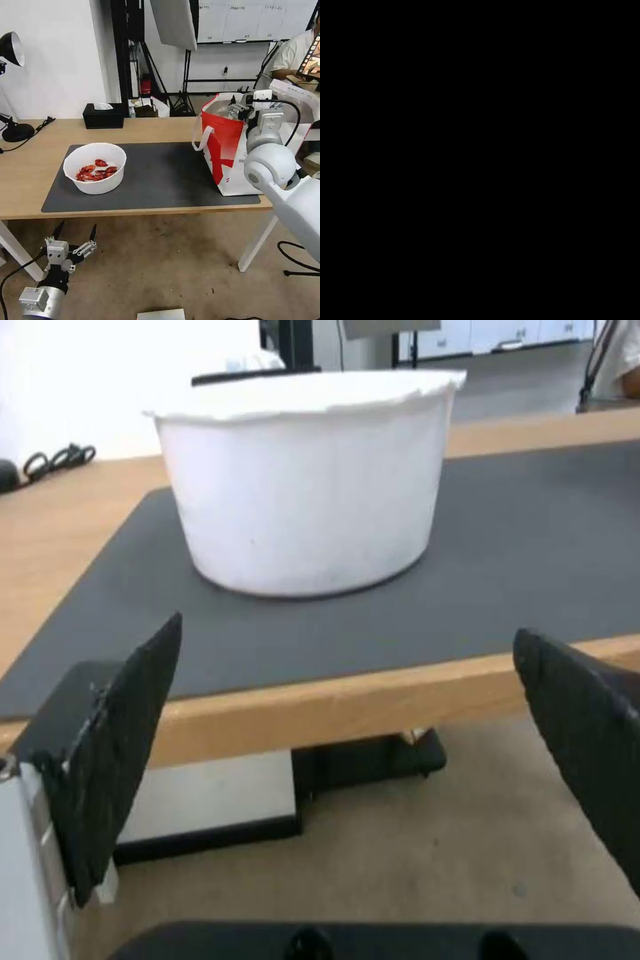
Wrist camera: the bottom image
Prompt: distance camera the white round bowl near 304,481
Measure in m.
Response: 0.250 meters

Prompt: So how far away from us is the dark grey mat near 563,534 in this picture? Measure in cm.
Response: 35.5 centimeters

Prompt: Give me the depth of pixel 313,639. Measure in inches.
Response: 10.1 inches

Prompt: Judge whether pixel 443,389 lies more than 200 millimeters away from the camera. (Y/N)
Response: Y

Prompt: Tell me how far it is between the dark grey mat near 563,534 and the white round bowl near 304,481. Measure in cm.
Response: 23.3 centimeters

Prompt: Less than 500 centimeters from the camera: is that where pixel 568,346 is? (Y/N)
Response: Y

